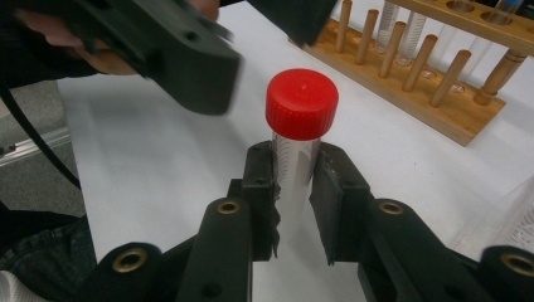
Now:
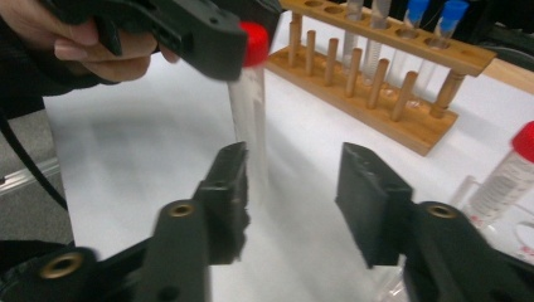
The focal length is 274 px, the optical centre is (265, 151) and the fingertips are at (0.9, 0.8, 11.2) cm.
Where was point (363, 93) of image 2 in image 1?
[398, 74]
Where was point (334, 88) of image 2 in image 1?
[366, 67]
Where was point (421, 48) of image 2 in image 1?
[477, 23]
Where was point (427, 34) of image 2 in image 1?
[485, 8]
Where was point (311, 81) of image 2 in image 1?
[341, 58]
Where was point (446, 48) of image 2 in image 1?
[508, 24]
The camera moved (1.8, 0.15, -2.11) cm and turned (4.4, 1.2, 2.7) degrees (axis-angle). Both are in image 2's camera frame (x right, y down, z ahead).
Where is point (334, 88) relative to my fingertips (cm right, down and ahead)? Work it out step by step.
Same point in image 1: (366, 67)
Lens distortion: small
Corrected for the turn = (366, 67) rotated by (-4.4, -1.2, -2.7) degrees = (354, 86)
Shift in x = 354 - 334 = 20 px
Pixels from centre = 354 - 265 = 89 px
Depth = (focal length * move right - pixels from centre * move ahead) / shift = (274 * 1.8 - 89 * (-2.11)) / 20 = (493.2 - (-187.79)) / 20 = 680.99 / 20 = 34.0 cm
Right of the camera = (x - centre x) * depth / focal length = (334 - 265) * 34.0 / 274 = 8.6 cm
Down from the camera = (y - centre y) * depth / focal length = (88 - 151) * 34.0 / 274 = -7.8 cm
Offset = (right, down, depth) - fingertips = (8.6, -7.8, 34.0) - (0.9, 0.8, 11.2) = (7.7, -8.6, 22.8) cm
Between the fingers? no
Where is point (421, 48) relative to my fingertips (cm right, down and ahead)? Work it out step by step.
Same point in image 1: (477, 23)
Lens distortion: small
Corrected for the turn = (477, 23) rotated by (-4.4, -1.2, -2.7) degrees = (456, 40)
Shift in x = 456 - 421 = 35 px
Pixels from centre = 456 - 265 = 191 px
Depth = (focal length * move right - pixels from centre * move ahead) / shift = (274 * 1.8 - 191 * (-2.11)) / 35 = (493.2 - (-403.01)) / 35 = 896.21 / 35 = 25.6 cm
Right of the camera ~ 14.7 cm
Down from the camera ~ -9.8 cm
Offset = (right, down, depth) - fingertips = (14.7, -9.8, 25.6) - (0.9, 0.8, 11.2) = (13.8, -10.6, 14.4) cm
Between the fingers? no
